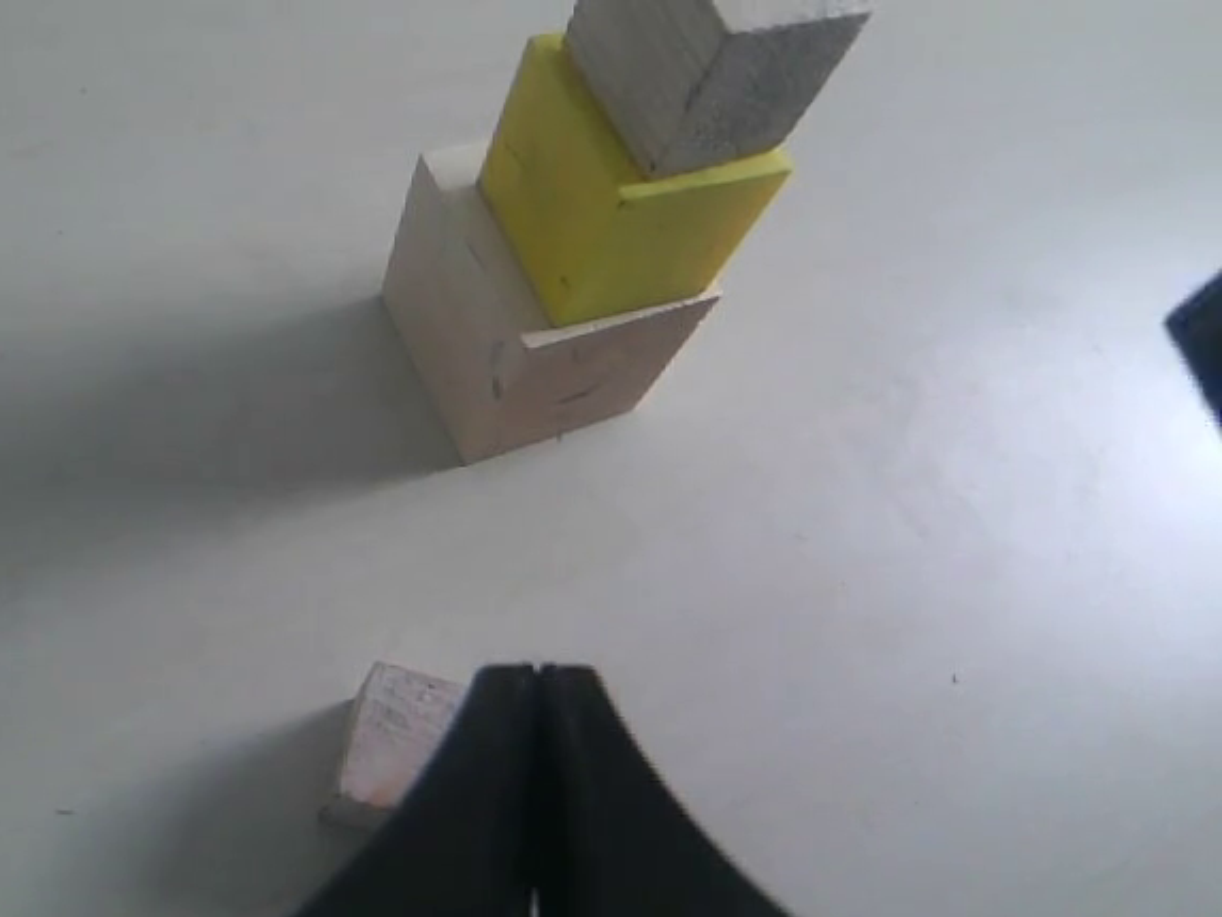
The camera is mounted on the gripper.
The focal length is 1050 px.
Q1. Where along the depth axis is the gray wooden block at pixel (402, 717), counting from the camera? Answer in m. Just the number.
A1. 0.299

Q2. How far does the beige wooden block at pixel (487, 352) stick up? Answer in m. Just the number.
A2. 0.080

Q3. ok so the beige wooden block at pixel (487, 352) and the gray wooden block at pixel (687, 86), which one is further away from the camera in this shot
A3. beige wooden block

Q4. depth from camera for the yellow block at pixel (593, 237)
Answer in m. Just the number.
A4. 0.294

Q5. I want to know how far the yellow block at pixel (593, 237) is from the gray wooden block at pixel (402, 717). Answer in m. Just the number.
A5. 0.146

